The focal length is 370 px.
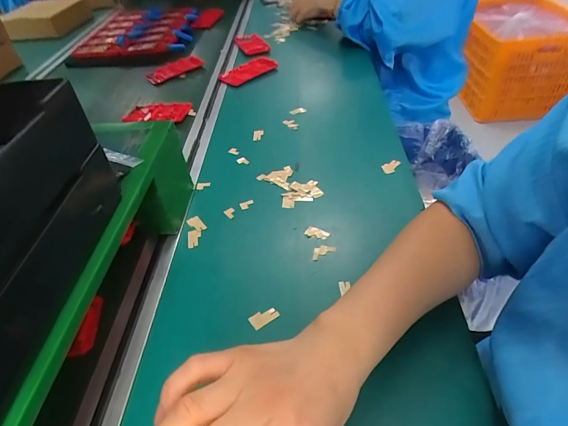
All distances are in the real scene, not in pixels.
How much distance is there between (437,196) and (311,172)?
60.8cm

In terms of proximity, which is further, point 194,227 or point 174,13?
point 174,13

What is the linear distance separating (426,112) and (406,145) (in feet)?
0.664

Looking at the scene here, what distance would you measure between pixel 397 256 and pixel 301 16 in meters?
0.913

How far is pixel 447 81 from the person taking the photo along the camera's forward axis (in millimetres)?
964

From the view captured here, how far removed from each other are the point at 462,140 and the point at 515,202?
1.861 feet

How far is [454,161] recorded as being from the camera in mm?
794

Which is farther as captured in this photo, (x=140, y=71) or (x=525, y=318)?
(x=140, y=71)

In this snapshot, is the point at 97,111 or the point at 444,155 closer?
the point at 444,155

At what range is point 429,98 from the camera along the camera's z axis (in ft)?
3.195

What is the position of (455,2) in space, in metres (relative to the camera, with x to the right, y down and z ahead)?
(0.351, -0.429, 0.749)

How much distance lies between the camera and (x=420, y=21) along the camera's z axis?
0.745 m

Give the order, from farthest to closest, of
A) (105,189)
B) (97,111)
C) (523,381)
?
(97,111)
(105,189)
(523,381)

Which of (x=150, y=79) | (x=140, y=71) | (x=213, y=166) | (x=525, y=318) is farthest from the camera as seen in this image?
(x=140, y=71)

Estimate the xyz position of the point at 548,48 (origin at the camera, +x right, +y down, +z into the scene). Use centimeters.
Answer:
(104.6, -64.9, 144.8)

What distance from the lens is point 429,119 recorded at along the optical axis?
101.2 centimetres

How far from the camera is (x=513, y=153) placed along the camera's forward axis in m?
0.298

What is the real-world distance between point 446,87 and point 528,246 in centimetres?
81.0

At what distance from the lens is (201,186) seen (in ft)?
1.695

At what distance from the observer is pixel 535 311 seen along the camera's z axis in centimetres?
27.3

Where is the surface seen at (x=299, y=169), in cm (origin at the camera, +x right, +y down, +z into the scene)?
(3.9, -10.9, 92.2)

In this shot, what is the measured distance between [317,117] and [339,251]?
1.260 feet

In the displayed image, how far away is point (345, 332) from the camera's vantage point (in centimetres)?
25.2
